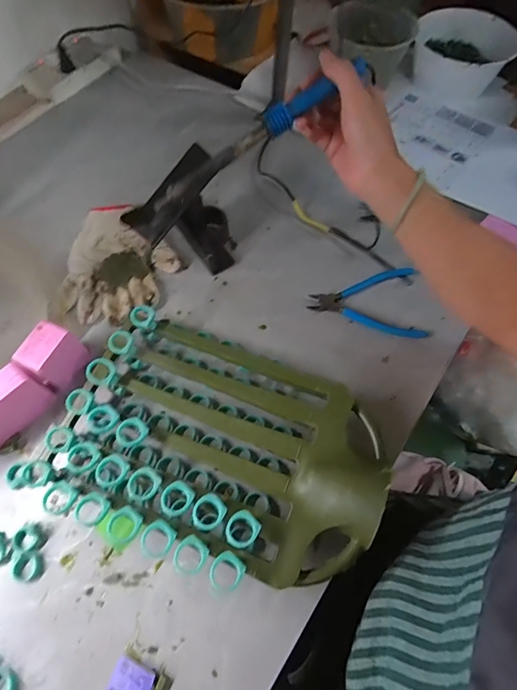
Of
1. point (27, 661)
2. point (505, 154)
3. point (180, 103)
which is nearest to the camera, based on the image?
point (27, 661)

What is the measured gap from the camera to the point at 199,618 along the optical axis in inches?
14.30

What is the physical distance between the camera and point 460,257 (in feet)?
1.289

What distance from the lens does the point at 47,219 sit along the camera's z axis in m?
0.628

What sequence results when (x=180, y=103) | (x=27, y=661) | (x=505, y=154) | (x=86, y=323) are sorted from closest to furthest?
(x=27, y=661), (x=86, y=323), (x=505, y=154), (x=180, y=103)

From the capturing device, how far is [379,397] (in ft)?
1.493

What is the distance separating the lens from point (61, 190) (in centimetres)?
64.8

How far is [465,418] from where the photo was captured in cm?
98.4

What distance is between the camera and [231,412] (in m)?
0.447

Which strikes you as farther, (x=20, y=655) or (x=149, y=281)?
(x=149, y=281)

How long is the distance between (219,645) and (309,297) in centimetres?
38.9

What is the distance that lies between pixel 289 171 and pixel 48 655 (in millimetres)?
639

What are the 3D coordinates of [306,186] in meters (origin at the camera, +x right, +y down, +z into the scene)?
(0.073, -0.240, 0.589)

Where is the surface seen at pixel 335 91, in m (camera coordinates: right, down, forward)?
(0.076, -0.248, 0.381)

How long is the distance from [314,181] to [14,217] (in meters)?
0.468

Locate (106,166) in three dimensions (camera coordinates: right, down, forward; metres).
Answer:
(-0.267, -0.315, 0.685)

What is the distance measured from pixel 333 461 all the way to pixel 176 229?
1.315 feet

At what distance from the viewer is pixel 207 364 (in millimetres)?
478

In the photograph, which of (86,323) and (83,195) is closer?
(86,323)

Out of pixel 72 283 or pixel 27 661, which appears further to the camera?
pixel 72 283

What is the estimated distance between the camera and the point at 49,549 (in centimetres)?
39.3

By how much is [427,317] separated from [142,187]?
0.529 meters

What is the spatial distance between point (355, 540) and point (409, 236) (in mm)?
303
